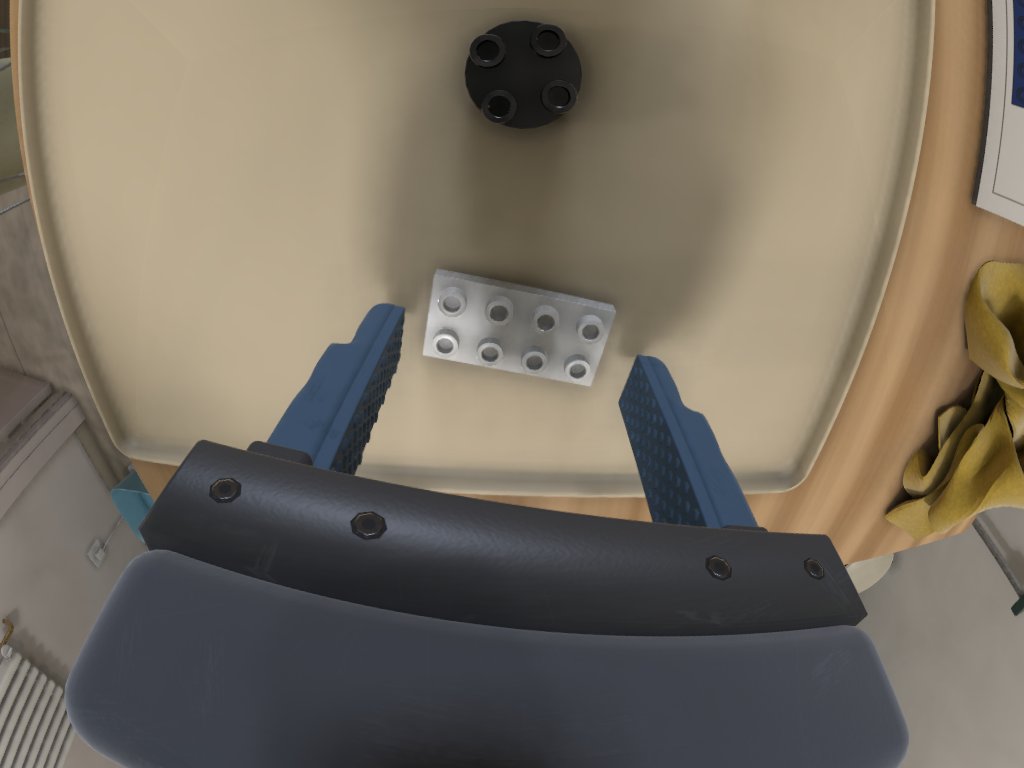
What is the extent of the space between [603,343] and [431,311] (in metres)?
0.062

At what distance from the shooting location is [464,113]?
132 millimetres

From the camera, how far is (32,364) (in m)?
1.177

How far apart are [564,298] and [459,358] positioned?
4.3 cm

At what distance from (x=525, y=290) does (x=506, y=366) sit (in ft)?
0.098

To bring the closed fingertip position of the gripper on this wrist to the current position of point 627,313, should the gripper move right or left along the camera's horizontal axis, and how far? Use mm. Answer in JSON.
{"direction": "right", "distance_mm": 40}

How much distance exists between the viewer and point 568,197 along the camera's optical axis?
0.147 meters

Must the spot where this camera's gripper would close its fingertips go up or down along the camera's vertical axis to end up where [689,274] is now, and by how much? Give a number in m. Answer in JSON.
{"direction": "up", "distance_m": 0.030}

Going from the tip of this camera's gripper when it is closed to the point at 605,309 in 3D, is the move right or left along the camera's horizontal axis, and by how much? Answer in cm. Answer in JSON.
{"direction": "right", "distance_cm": 3.0}

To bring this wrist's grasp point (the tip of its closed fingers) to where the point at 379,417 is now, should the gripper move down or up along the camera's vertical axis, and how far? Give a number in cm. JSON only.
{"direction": "down", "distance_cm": 2.3}

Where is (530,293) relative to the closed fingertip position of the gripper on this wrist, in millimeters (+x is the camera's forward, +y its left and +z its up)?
(6, -4, 22)

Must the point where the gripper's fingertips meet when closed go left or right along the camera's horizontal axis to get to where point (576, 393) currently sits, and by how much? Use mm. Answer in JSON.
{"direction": "right", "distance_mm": 24}

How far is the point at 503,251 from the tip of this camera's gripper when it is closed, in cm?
3.6

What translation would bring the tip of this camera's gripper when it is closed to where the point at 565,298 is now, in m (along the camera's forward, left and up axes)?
(0.009, -0.016, 0.021)

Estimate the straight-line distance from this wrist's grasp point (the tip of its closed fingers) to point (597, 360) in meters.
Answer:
0.035

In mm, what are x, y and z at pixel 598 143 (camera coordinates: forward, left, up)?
(137, -27, 76)

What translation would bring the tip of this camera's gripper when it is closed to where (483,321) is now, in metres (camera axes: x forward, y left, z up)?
(0.012, 0.012, 0.013)

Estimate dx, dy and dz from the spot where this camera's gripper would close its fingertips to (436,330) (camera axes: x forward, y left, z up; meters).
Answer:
(0.014, 0.028, 0.010)

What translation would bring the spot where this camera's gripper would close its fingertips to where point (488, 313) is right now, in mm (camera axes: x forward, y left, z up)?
(5, 10, 15)

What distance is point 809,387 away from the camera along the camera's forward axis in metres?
0.186
